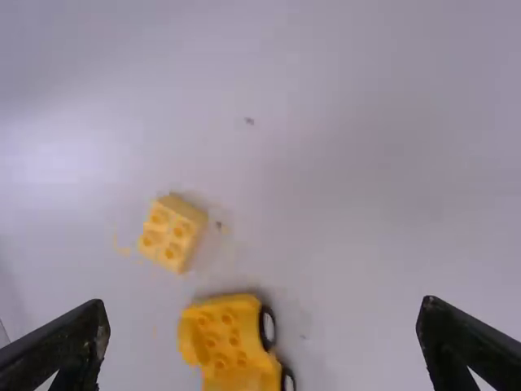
How far in the gripper's pointing direction does the studded block at <172, 233> lie beyond the fingertips?
9.2 centimeters
How far forward is the car at <230, 342>, measured from the fingertips along where the gripper points?
6.8 centimeters
In the end effector frame, what up/down move lines me up with the car at <230, 342>?
down 9.2 centimeters
side-to-side offset of the car at <230, 342> from fingertips
left 2.0 centimeters
Which way is the studded block at <172, 233> from the gripper, left or right?
left
